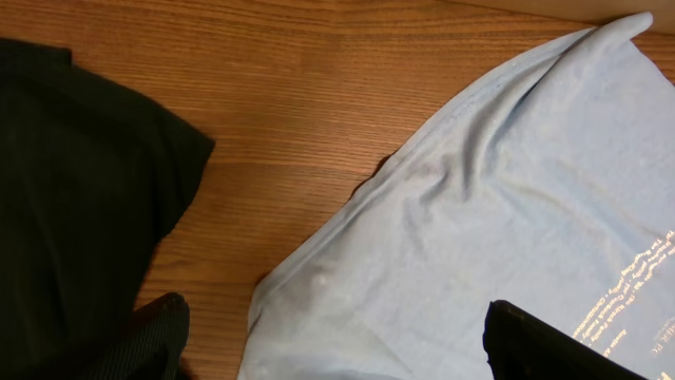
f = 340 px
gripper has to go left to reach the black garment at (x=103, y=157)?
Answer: Yes.
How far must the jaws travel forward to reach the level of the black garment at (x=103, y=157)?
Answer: 18.6 cm forward.
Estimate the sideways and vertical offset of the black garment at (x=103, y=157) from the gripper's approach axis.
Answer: 18.9 cm left, 2.4 cm down.
